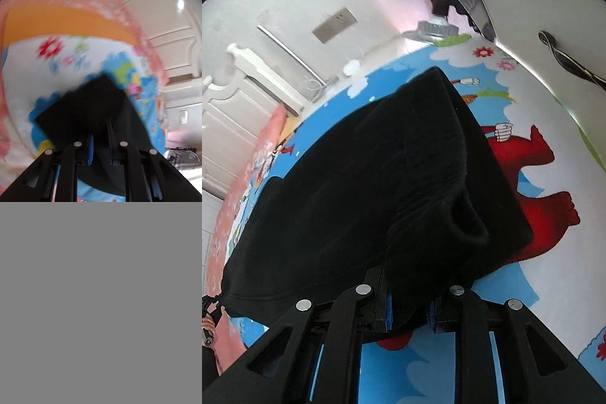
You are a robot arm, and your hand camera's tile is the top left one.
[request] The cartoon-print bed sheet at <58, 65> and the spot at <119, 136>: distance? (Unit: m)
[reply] 0.124 m
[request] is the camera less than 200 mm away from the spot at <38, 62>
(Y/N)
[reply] Y
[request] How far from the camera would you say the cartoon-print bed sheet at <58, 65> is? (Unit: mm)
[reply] 125 mm
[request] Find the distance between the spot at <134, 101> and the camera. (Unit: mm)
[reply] 273 mm
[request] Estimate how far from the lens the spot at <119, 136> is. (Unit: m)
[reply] 0.089 m
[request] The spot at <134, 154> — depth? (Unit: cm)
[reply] 6.0 cm
